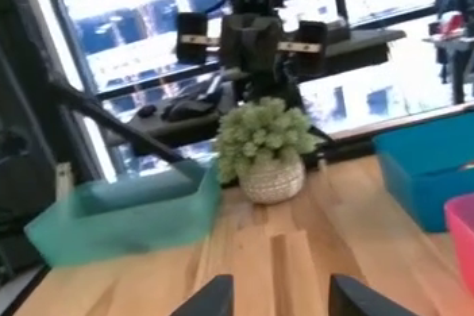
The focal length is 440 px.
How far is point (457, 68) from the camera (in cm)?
265.8
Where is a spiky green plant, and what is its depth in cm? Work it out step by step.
Pixel: (265, 135)
Endpoints: (217, 149), (309, 120)
Apparent span = sqrt((309 - 217)^2 + (149 - 120)^2) = 96 px
Real span: about 13.3 cm
Distance from the camera = focal length * real span / apparent span = 440 * 13.3 / 96 = 61.0 cm
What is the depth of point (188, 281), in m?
0.491
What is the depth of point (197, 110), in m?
1.088
